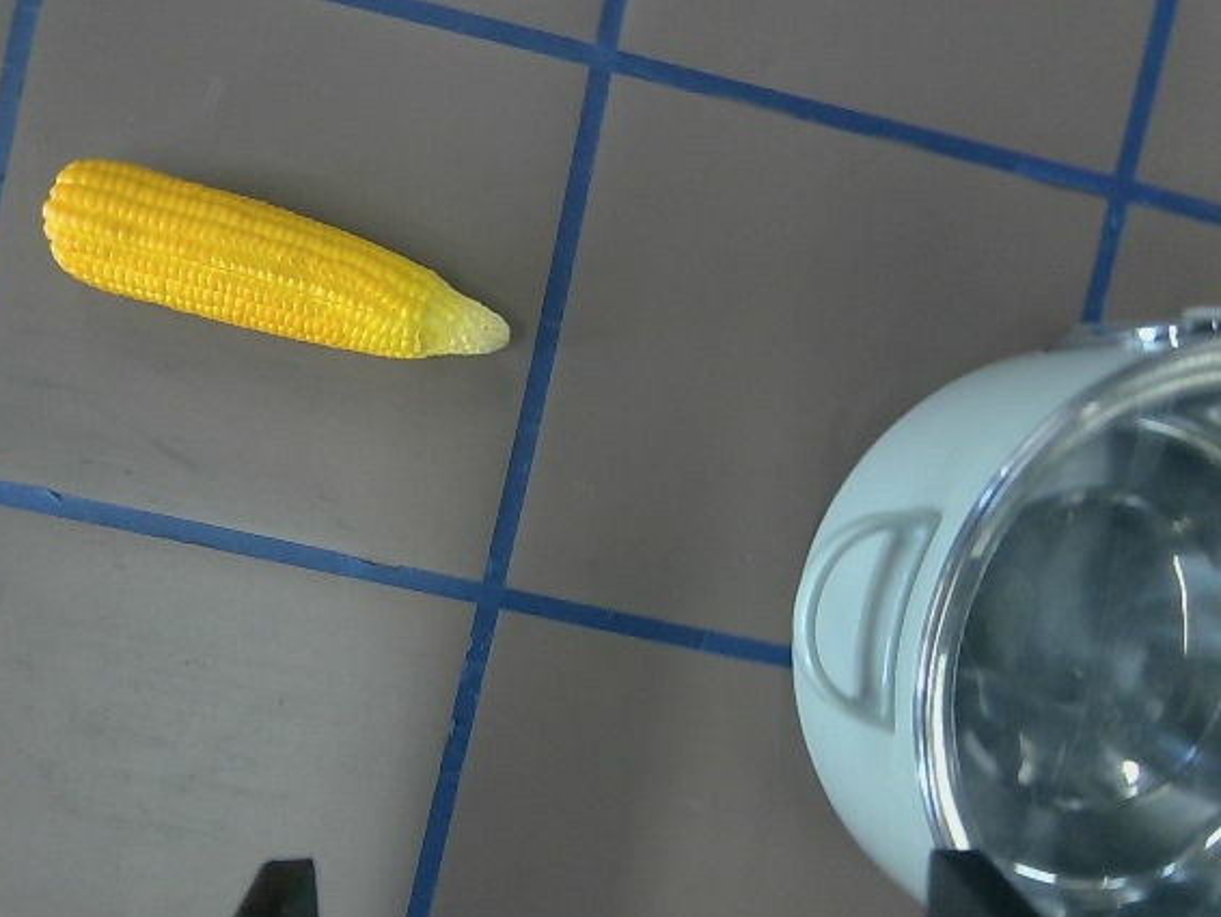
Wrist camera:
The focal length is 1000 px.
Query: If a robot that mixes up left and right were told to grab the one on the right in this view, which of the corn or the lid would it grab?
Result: The corn.
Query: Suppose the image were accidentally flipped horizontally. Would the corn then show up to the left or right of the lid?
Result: Right.
